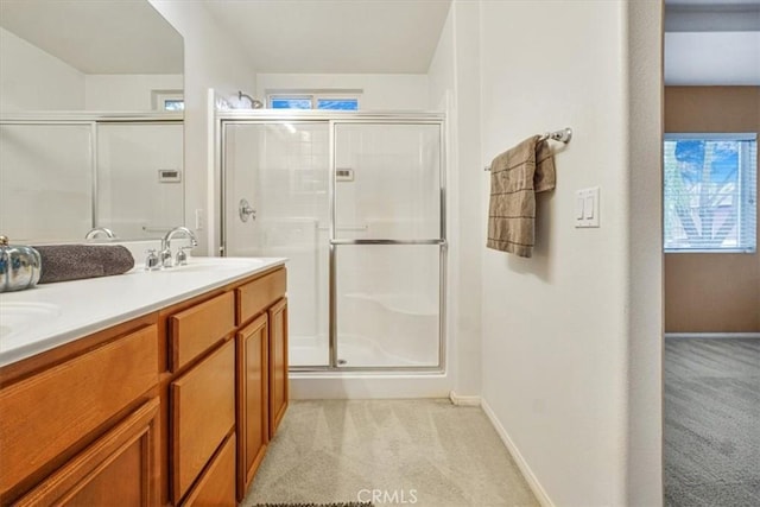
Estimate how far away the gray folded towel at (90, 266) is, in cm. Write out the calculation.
Opposite edges: (41, 265), (134, 258)
True span: about 29.7 cm
Span in the image = sqrt((134 - 41)^2 + (265 - 258)^2) = 93 px
Focal length: about 360 px
Depth = focal length * true span / span in the image = 360 * 29.7 / 93 = 115.0 cm
